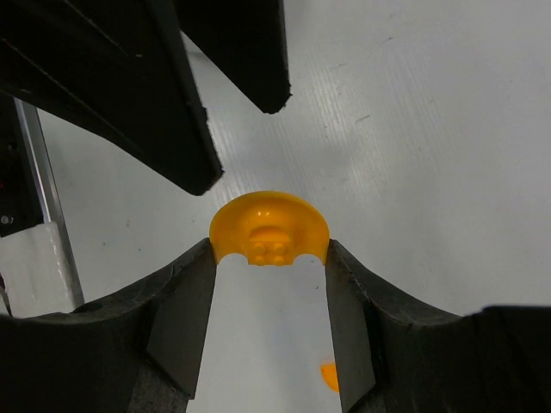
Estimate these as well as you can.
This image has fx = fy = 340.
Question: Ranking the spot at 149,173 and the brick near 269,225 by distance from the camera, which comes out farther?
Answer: The spot at 149,173.

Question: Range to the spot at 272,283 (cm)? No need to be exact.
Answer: 37 cm.

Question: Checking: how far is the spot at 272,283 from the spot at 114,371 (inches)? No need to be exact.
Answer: 12 in.

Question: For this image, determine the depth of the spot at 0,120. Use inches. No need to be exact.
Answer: 17 in.

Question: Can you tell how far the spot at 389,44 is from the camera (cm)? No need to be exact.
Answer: 36 cm.

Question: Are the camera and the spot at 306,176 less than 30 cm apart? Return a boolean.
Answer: False

